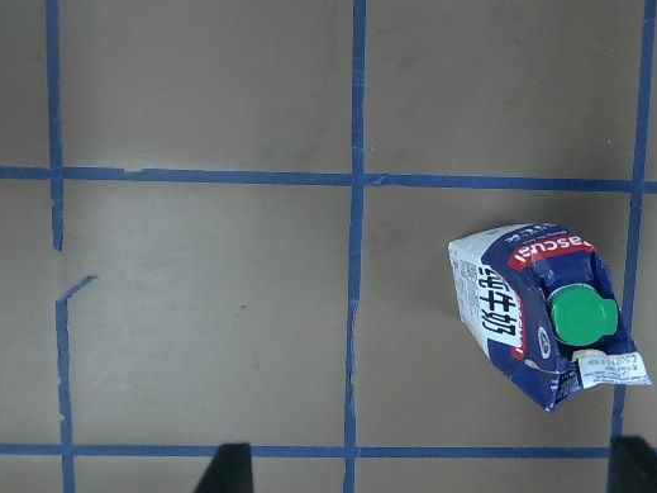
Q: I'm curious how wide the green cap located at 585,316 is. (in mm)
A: About 35mm.
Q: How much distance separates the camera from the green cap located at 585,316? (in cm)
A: 31.1cm.
